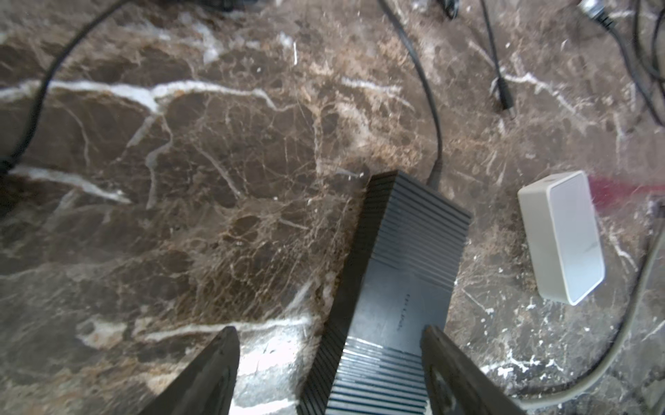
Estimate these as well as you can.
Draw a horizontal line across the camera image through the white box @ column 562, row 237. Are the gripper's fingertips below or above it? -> Below.
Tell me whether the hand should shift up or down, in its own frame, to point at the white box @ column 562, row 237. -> Down.
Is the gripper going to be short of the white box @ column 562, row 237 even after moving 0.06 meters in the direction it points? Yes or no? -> Yes.
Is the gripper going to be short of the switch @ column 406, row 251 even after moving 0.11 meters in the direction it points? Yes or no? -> No.
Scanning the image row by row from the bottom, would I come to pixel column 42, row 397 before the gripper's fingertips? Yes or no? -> Yes.
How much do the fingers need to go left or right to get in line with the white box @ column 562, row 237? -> 204 millimeters to the right.
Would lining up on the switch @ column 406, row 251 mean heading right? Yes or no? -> Yes.
